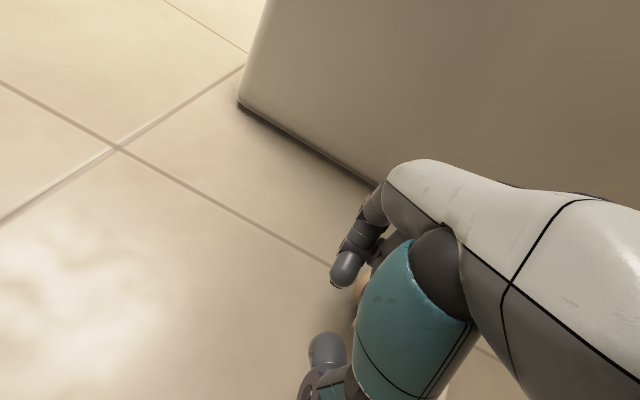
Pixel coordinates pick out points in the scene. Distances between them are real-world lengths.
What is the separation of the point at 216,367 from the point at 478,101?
1.092 ft

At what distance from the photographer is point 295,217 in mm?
318

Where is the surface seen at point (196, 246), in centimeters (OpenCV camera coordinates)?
(-10.0, 3.8, 24.7)

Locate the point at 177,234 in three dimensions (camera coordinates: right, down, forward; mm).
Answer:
(-115, 28, 246)

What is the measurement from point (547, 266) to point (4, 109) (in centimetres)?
36.1

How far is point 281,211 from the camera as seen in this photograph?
31.4 centimetres

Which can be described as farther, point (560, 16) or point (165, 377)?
point (560, 16)

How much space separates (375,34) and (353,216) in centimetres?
19.4

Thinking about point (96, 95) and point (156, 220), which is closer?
point (156, 220)

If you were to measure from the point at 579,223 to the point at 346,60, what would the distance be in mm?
297

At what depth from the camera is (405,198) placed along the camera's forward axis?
0.411ft

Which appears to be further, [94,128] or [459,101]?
[459,101]

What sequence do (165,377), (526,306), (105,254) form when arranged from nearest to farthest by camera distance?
1. (526,306)
2. (165,377)
3. (105,254)

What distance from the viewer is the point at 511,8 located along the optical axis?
260 mm

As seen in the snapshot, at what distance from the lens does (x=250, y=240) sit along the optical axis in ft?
0.900

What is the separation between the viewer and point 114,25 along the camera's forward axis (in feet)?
1.236

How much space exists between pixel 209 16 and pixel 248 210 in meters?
0.403

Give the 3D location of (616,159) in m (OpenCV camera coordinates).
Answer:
(0.306, -0.042, 0.313)

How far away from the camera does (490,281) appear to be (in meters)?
0.073

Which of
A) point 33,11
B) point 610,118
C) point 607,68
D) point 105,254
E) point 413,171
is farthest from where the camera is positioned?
point 33,11

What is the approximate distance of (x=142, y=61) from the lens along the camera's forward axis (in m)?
0.359

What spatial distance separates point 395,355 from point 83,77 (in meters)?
0.373

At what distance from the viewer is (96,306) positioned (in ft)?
0.628
